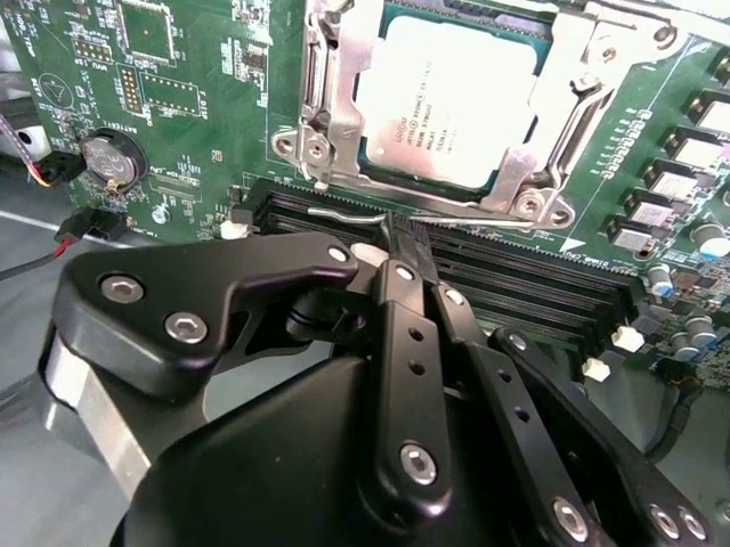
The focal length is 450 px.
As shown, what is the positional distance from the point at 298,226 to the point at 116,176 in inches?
2.83

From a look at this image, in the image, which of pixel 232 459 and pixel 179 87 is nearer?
pixel 232 459

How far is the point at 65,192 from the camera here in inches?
8.09

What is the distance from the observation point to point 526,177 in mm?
136

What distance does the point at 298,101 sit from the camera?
0.458 feet

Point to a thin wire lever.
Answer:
(322, 211)

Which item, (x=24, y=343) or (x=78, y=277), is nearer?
(x=78, y=277)

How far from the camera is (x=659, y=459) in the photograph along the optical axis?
16.0 centimetres

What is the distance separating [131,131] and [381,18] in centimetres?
10.2

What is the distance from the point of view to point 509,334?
0.121 meters

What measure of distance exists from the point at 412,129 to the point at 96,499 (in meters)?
0.139

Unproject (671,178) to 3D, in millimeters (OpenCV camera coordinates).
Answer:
(85, -26, 124)

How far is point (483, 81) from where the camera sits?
0.117 m

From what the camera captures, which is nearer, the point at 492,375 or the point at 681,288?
the point at 492,375

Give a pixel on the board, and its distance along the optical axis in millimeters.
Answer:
(181, 136), 158 millimeters

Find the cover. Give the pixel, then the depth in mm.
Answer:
(333, 107), 131 mm

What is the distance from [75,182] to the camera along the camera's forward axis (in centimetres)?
18.4

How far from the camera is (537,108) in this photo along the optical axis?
0.392ft

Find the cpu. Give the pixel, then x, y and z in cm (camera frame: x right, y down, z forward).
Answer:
[449, 98], at (2.3, -4.6, 12.1)

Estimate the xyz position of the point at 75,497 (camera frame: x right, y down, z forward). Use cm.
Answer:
(-8.2, 6.5, 12.7)
